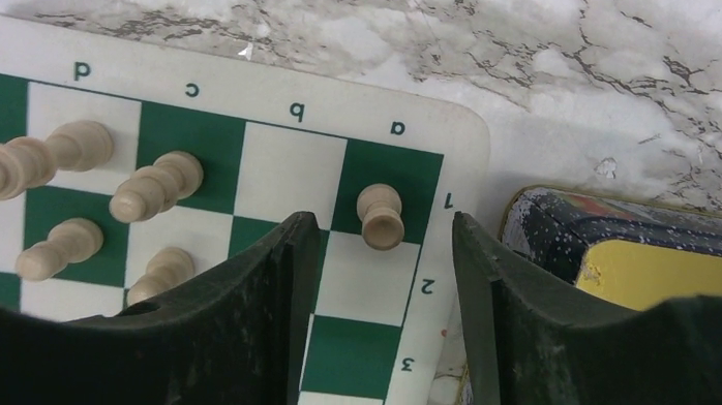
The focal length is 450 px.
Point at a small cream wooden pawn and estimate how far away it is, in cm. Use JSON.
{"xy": [380, 208], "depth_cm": 15.1}
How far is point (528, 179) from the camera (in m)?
0.179
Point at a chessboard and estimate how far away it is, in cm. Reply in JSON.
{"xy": [298, 136], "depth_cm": 16.6}
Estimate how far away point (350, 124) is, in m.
0.167
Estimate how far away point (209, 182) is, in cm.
16.7
